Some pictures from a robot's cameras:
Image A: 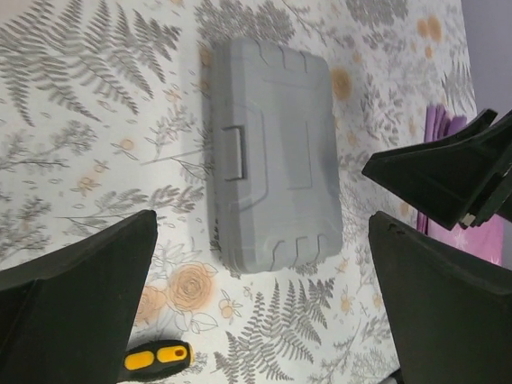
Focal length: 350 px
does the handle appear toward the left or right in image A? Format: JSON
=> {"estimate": "left"}
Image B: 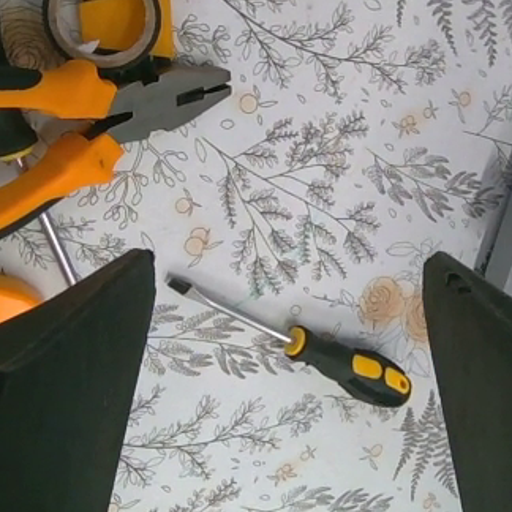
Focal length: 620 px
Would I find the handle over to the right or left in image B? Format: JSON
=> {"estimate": "right"}
